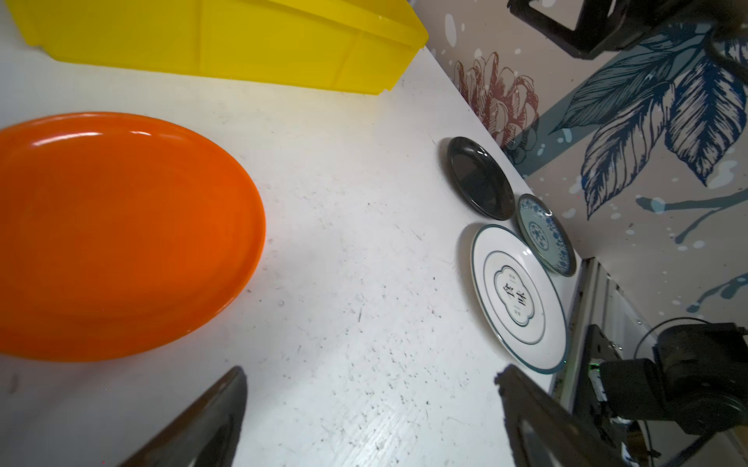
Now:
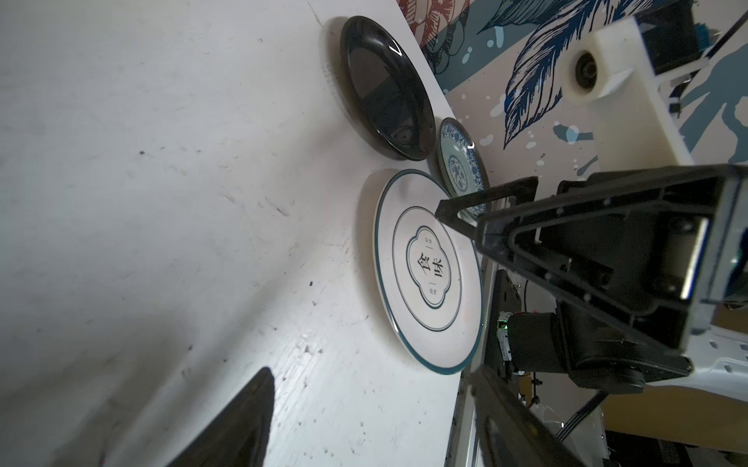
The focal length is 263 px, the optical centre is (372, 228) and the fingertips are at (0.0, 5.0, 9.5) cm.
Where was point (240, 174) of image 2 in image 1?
[401, 217]
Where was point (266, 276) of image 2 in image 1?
[412, 267]
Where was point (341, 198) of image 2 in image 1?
[449, 236]
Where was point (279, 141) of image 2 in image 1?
[417, 203]
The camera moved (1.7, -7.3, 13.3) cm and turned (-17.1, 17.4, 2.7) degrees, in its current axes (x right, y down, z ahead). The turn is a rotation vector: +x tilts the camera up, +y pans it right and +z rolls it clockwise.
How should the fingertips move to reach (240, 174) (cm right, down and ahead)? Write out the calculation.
Same point in image 1: (401, 217)
Lens distortion: small
With the camera's turn undone = (401, 217) rotated by (17.1, -17.4, -2.7) degrees = (316, 134)
Parallax in x = 316 - 240 = 76 px
Pixels from centre = 316 - 372 = -56 px
Depth = (focal length * move right - pixels from centre * move ahead) / parallax = (263 * 1.7 - (-56) * 13.3) / 76 = (447.1 - (-744.8)) / 76 = 1191.9 / 76 = 15.7 cm
Right of the camera: about -7.9 cm
Down from the camera: about -3.0 cm
Offset = (right, down, depth) - fingertips = (-7.9, -3.0, 15.7) - (0.0, 5.0, 9.5) = (-7.9, -8.0, 6.2) cm
Is that point where the fingertips would close? no
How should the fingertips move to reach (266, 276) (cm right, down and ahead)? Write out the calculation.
Same point in image 1: (412, 267)
Lens distortion: small
With the camera's turn undone = (412, 267) rotated by (17.1, -17.4, -2.7) degrees = (331, 187)
Parallax in y = 187 - 276 = -89 px
Pixels from centre = 187 - 228 = -41 px
Depth = (focal length * move down - pixels from centre * move ahead) / parallax = (263 * (-7.3) - (-41) * 13.3) / (-89) = (-1919.9 - (-545.3)) / (-89) = -1374.6 / (-89) = 15.4 cm
Right of the camera = (x - centre x) * depth / focal length = (266 - 372) * 15.4 / 263 = -6.2 cm
Down from the camera = (y - centre y) * depth / focal length = (276 - 228) * 15.4 / 263 = 2.8 cm
Offset = (right, down, depth) - fingertips = (-6.2, 2.8, 15.4) - (0.0, 5.0, 9.5) = (-6.2, -2.2, 5.9) cm
Is that point where the fingertips would close? no
